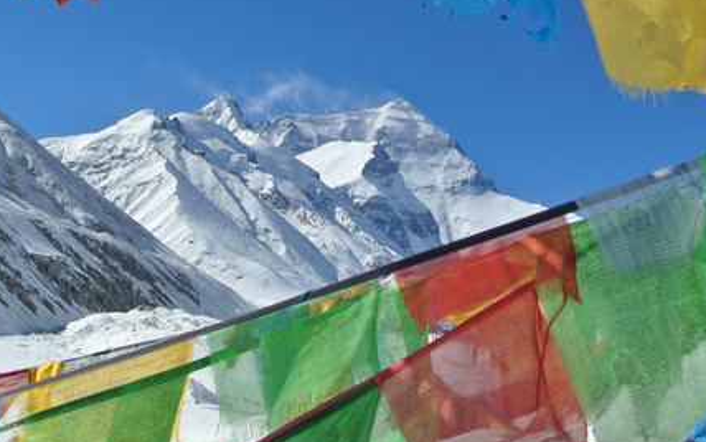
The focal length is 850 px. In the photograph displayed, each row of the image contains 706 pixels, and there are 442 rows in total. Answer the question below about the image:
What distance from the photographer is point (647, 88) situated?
405 cm

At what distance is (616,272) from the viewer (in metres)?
3.77

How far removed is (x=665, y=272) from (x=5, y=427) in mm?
3243

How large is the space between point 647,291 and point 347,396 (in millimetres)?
1395

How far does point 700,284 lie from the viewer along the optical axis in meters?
3.73

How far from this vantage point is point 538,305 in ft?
12.8

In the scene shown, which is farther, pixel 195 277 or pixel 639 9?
pixel 195 277

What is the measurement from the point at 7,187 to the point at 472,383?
72.1 metres

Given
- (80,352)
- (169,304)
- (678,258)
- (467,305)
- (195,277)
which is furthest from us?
(195,277)

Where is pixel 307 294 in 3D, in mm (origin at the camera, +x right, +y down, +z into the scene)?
(-226, 362, 4188)

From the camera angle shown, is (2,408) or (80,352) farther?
(80,352)

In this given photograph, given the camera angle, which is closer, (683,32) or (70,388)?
(683,32)

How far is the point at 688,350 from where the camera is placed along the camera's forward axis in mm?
3729

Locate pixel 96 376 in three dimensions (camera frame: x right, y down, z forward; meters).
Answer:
(-1.41, 0.86, 4.64)

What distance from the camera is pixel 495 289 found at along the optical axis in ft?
14.1

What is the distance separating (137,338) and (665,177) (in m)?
19.5

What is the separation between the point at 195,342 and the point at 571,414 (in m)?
2.09

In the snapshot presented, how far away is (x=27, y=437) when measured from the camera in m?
4.28

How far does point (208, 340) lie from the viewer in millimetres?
4528

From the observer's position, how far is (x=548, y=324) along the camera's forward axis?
3.89 meters

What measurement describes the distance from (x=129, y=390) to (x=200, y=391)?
2.76 m

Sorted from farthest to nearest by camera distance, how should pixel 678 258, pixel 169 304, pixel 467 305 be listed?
pixel 169 304 → pixel 467 305 → pixel 678 258

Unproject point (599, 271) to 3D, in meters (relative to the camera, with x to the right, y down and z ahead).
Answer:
(1.09, 0.22, 3.80)
